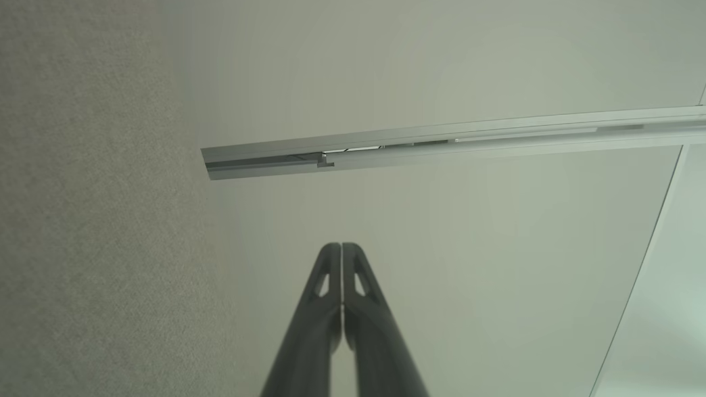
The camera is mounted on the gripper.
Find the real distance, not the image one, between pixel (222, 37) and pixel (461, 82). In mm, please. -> ~434 mm
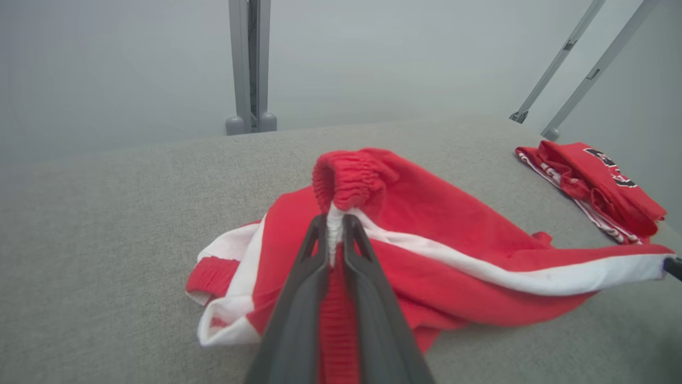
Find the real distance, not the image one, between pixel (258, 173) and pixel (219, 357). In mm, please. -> ~174 mm
